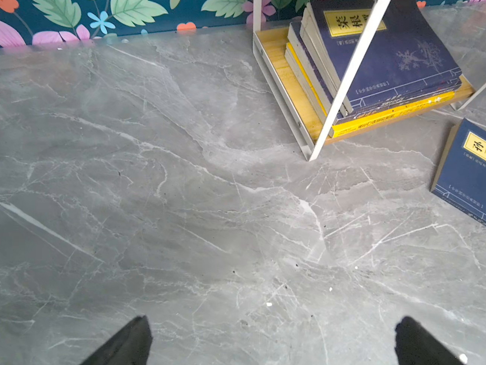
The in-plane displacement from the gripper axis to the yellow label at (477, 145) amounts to 30.9 cm to the right and 2.7 cm down.
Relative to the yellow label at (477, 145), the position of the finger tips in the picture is lower.
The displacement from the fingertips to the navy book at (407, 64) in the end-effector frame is 17.3 cm to the right, 7.7 cm up and 28.5 cm forward.
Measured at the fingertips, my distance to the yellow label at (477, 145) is 42.9 cm.
